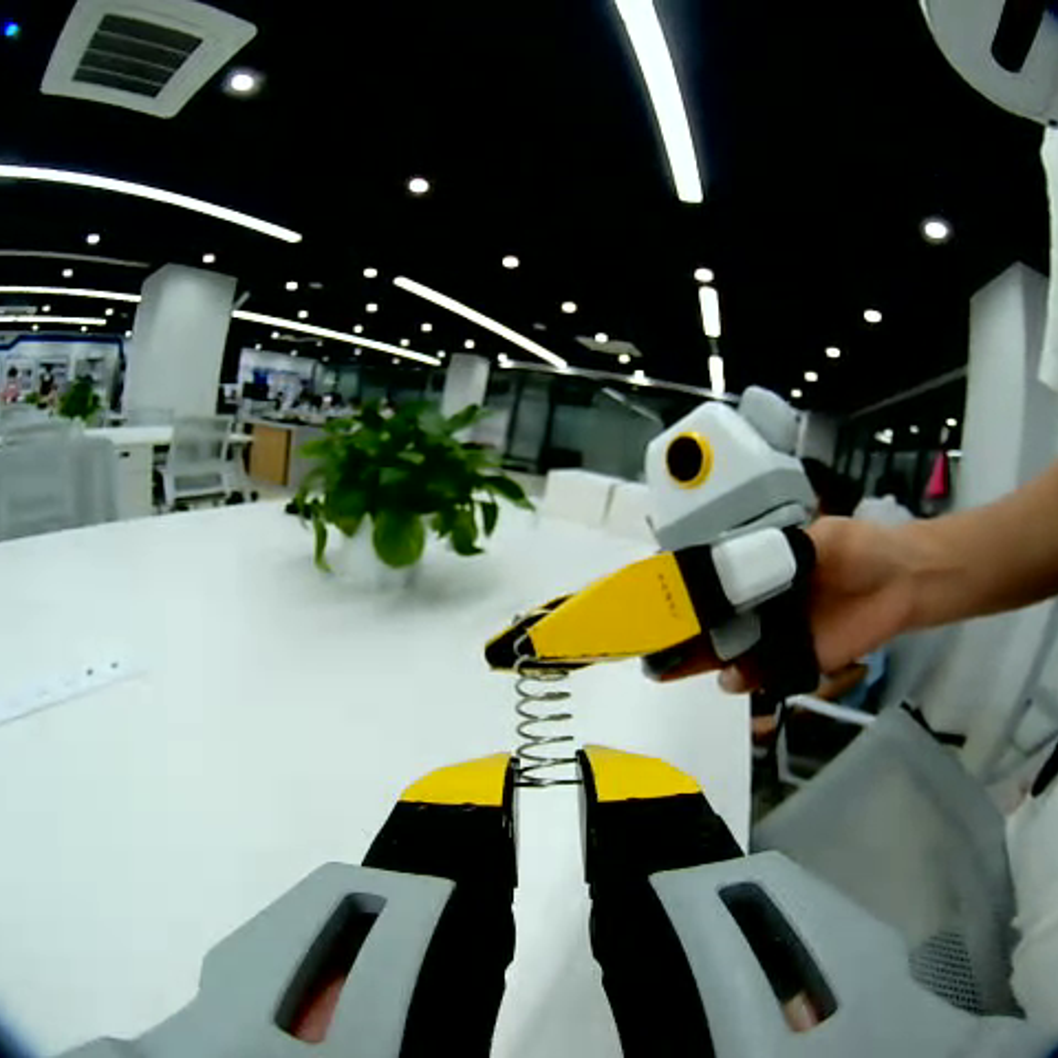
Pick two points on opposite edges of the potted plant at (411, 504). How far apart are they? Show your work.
Real size: about 23.6 cm
Edge pixels: (409, 405), (413, 566)
Apparent size = sqrt((413 - 409)^2 + (566 - 405)^2) = 161 px
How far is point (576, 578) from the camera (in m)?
0.947
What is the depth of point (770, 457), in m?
0.191
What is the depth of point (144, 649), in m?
0.376
